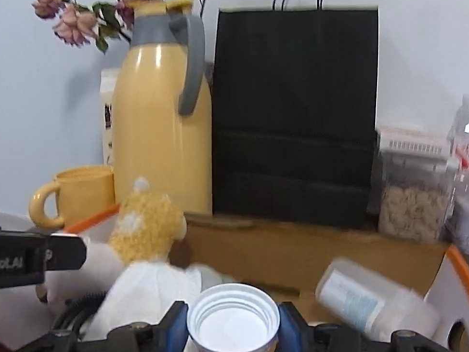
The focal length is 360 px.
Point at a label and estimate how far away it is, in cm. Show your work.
Position in the image: (354, 303)
Endpoints: (341, 317), (362, 285)
Span in pixels = √((362 - 341)² + (317 - 285)²) = 38 px
Actual span ≈ 2.7 cm
Depth = focal length · actual span / span in pixels = 360 · 2.7 / 38 = 25.6 cm
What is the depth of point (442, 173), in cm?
41.9
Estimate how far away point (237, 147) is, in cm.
54.3
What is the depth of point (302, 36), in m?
0.460
